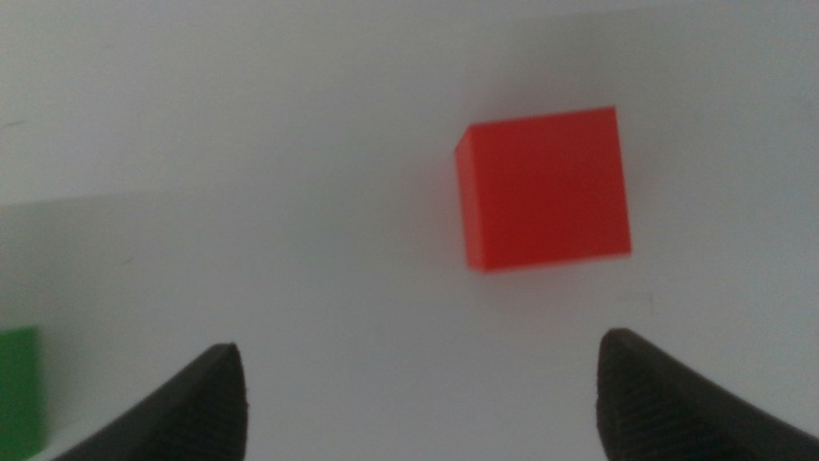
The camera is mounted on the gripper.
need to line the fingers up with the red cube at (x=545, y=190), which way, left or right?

right

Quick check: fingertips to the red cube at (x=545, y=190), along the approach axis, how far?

9.2 cm

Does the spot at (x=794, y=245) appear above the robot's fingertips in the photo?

yes

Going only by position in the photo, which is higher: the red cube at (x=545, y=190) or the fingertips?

the red cube at (x=545, y=190)

